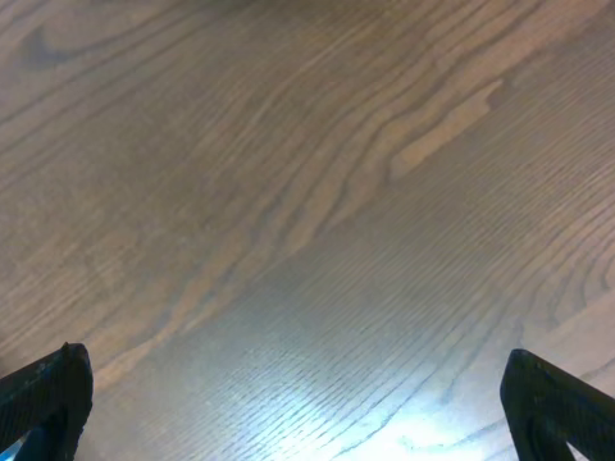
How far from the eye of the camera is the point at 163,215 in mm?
354

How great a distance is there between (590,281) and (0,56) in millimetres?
542

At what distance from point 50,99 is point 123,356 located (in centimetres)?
23.3

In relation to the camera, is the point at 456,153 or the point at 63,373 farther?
the point at 456,153

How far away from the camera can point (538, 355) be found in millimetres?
359

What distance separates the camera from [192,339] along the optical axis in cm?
35.8

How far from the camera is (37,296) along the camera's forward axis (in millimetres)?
357

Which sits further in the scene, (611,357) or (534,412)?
(611,357)

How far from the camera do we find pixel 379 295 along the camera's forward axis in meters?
0.36

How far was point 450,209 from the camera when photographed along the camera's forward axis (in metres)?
0.35

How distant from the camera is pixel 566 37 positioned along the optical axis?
1.147 feet

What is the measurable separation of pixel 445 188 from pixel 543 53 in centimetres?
14.0

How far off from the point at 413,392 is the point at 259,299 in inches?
6.10

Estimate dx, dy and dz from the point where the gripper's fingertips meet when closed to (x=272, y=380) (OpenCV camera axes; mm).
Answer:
(-28, 96, 264)

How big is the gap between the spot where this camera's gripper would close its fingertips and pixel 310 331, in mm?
268

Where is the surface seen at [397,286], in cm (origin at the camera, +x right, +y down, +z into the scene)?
(7.7, 4.7, 35.6)

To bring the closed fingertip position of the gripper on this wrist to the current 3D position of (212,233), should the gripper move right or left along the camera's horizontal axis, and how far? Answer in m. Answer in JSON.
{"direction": "left", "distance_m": 0.079}

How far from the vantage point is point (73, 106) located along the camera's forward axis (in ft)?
1.15

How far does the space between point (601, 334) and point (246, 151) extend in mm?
340

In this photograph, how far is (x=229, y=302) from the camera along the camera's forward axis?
1.170ft

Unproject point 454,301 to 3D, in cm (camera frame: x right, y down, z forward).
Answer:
(12.5, 6.1, 35.7)

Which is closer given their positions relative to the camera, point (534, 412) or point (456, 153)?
point (534, 412)

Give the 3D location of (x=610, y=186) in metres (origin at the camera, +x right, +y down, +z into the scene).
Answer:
(0.255, -0.037, 0.354)

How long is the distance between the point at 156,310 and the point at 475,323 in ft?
0.90

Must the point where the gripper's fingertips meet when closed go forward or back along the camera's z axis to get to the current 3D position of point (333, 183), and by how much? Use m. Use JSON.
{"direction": "forward", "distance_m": 0.258}
